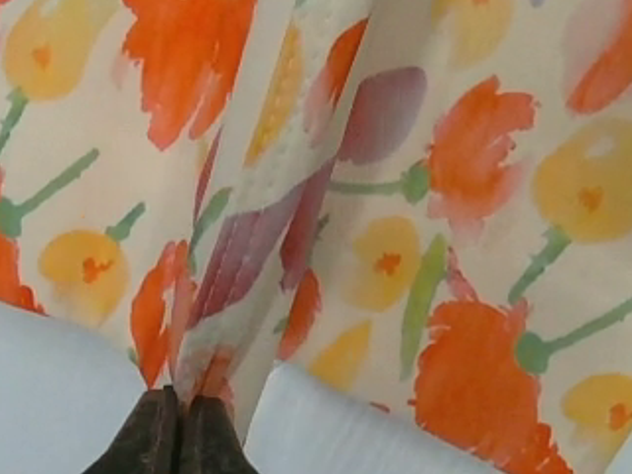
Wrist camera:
Measured from the camera, the closer of the spot at pixel x=195, y=170 and the spot at pixel x=266, y=319 is the spot at pixel x=266, y=319.
Measured from the camera, the closer of the spot at pixel x=32, y=364 and the spot at pixel x=571, y=22 is the spot at pixel x=571, y=22.
The estimated depth of the spot at pixel x=182, y=85 from the camera is 216 mm.
